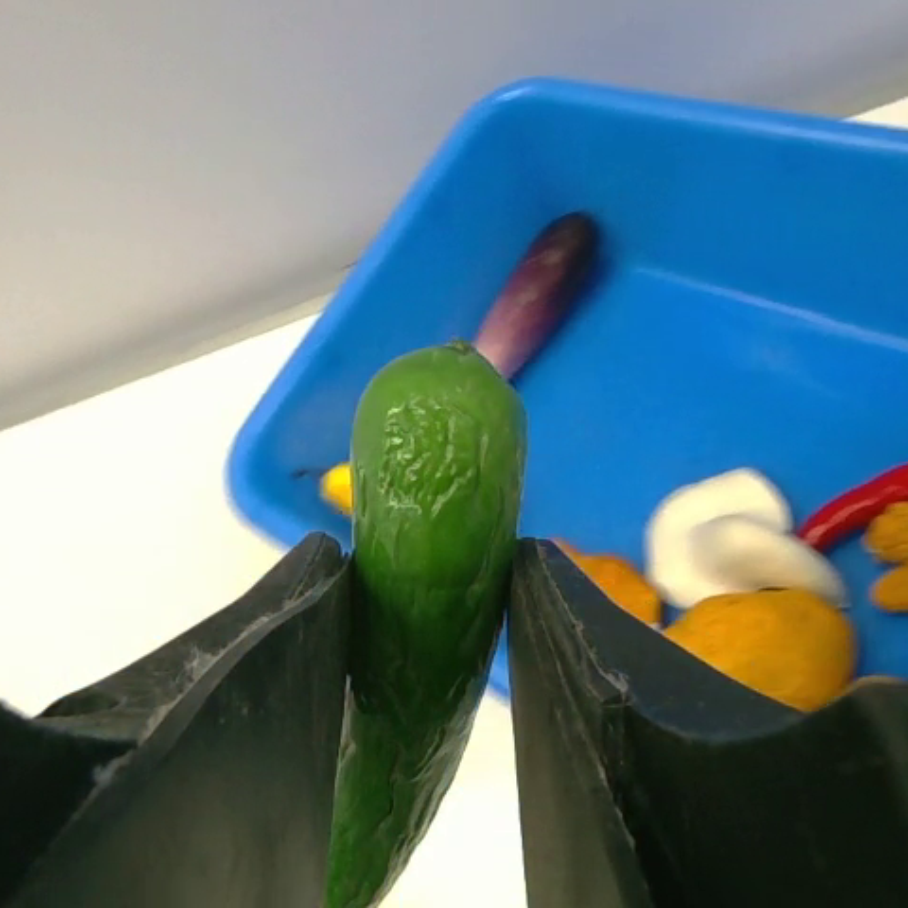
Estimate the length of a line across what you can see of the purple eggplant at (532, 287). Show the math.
True span ≈ 4.5 cm
Edges: (511, 273), (570, 311)
Span in the image = sqrt((570 - 511)^2 + (311 - 273)^2) = 70 px
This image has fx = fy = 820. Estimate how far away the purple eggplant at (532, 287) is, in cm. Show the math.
Distance = focal length * true span / span in the image = 820 * 4.5 / 70 = 52.7 cm
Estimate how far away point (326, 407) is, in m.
0.47
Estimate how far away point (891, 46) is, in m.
0.53
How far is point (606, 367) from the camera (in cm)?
51.7
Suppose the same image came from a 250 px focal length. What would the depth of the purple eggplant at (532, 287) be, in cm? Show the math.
Distance = focal length * true span / span in the image = 250 * 4.5 / 70 = 16.1 cm
